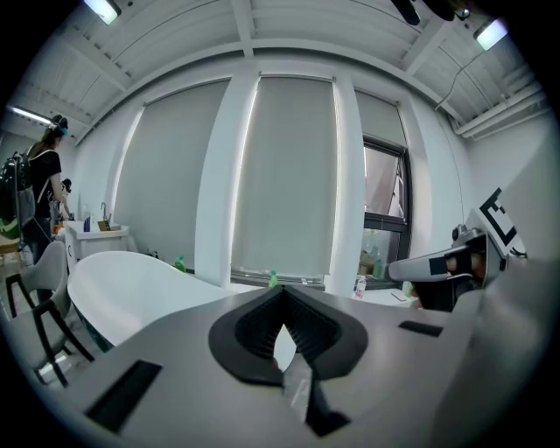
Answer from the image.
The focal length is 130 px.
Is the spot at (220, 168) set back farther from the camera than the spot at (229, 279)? nope
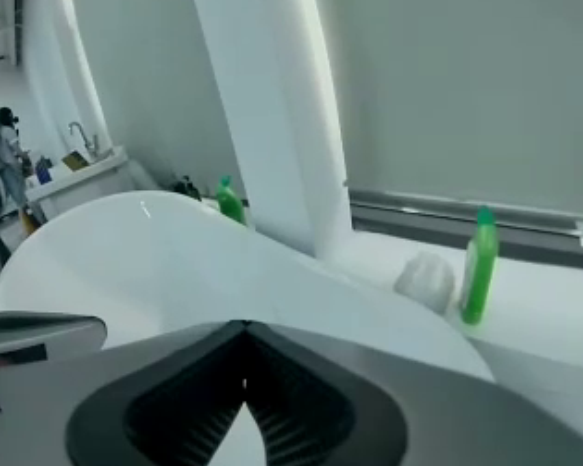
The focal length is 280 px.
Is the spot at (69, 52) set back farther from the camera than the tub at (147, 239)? yep
